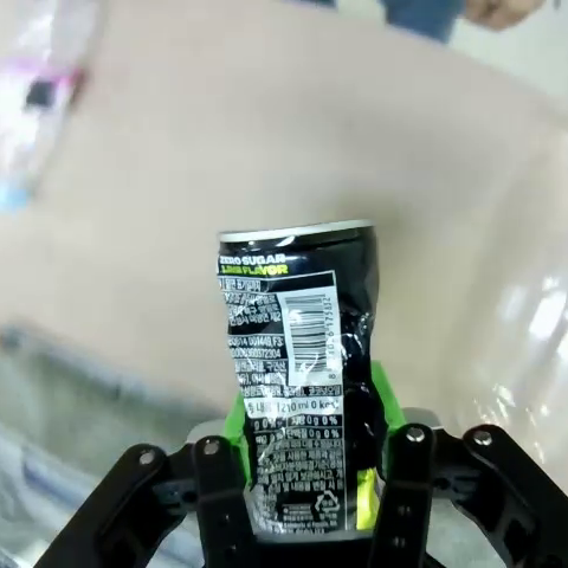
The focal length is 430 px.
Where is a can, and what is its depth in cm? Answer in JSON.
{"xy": [298, 284], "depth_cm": 11.2}
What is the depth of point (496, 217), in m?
0.248
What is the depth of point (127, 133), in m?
0.270
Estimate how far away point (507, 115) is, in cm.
23.2
